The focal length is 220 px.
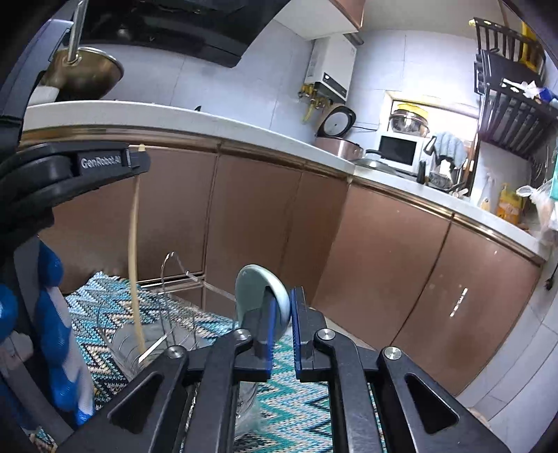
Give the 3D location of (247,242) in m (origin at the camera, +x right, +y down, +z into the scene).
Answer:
(-0.103, 0.014, 0.599)

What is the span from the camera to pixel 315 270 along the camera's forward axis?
0.943 meters

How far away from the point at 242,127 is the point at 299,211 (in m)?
0.346

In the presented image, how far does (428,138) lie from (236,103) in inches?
45.54

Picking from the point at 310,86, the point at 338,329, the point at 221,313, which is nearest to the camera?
the point at 221,313

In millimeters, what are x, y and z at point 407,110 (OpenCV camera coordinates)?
(794, -819, 1041)

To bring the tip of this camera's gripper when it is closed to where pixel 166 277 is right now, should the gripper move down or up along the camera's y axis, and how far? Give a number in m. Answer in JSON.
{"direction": "down", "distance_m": 0.059}

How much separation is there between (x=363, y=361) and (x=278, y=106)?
131.8cm

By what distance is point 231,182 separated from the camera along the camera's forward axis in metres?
0.487

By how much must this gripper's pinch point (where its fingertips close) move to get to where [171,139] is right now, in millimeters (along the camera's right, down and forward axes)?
(-220, -226, 217)

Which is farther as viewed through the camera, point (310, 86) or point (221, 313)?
point (310, 86)

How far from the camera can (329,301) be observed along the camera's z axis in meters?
0.975

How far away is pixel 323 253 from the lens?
92.7 centimetres

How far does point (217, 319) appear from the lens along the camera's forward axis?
0.324 meters

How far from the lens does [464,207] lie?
1.767 ft

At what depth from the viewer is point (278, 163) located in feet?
1.845

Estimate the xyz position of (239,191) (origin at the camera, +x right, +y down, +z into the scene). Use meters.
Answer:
(-0.110, -0.112, 0.515)

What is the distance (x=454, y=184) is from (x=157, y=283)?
135.3cm

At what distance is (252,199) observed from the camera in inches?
21.78

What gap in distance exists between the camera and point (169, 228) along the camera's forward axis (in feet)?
1.382

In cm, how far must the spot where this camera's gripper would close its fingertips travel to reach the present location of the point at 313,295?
94.3

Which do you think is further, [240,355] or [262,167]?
[262,167]

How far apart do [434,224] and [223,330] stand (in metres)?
0.735

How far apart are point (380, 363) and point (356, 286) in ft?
2.866

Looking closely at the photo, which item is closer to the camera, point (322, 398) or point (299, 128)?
point (322, 398)

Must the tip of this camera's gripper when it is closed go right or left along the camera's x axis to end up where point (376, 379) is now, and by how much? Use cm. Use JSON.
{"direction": "right", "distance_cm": 3.3}

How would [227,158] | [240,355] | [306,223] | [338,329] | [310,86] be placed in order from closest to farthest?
[240,355], [227,158], [306,223], [338,329], [310,86]
